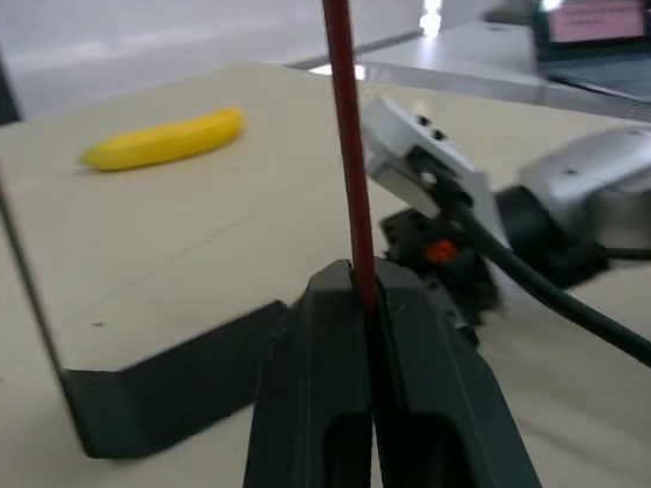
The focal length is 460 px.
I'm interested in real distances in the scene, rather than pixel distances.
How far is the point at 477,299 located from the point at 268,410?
0.155m

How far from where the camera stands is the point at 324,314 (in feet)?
0.234

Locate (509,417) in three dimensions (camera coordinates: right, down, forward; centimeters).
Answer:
(2.4, 2.3, 6.1)

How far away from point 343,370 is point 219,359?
0.574 ft

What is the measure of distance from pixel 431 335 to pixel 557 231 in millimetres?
163

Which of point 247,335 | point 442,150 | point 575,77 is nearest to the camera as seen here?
point 442,150

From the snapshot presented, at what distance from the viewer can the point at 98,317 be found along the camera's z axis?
254 mm

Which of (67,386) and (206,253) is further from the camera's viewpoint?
(206,253)

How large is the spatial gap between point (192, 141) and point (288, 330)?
0.395 metres

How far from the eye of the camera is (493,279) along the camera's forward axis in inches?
7.57

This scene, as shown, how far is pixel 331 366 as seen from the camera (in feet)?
0.207

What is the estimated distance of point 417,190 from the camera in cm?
18.3

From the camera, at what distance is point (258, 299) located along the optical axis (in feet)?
0.878

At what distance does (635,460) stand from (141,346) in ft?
0.737

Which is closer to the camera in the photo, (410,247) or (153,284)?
(410,247)

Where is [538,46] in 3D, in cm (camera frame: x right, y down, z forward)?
(39.4, -36.7, 83.3)

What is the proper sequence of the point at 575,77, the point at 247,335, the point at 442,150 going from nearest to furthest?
the point at 442,150 < the point at 247,335 < the point at 575,77

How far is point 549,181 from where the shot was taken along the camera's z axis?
208 millimetres

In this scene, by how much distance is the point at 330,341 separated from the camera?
2.63 inches

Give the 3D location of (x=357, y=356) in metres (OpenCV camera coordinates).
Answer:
(0.004, 0.016, 0.065)

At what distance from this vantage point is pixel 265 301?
26.6 centimetres

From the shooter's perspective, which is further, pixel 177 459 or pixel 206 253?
pixel 206 253

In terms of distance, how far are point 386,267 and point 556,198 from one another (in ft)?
0.503
